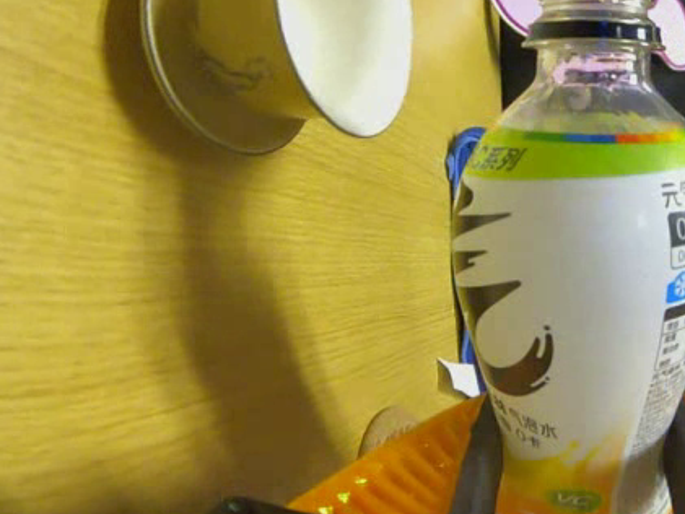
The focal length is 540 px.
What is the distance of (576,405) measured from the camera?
9.9 cm

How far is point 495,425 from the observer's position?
0.130 m

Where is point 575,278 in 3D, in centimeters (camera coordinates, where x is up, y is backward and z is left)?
(-0.5, -8.6, -4.1)

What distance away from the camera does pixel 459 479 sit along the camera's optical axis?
109 mm

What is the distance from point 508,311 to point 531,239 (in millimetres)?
19

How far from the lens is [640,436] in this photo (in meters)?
0.101

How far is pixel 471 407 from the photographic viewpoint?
5.56 inches

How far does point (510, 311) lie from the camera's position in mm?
98

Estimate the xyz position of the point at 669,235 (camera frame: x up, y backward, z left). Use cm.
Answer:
(0.3, -7.8, -5.6)

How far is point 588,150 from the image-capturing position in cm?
8.2

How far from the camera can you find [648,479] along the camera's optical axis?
0.364ft

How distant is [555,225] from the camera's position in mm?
85

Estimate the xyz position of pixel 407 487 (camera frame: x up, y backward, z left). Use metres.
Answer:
(-0.059, -0.110, -0.009)
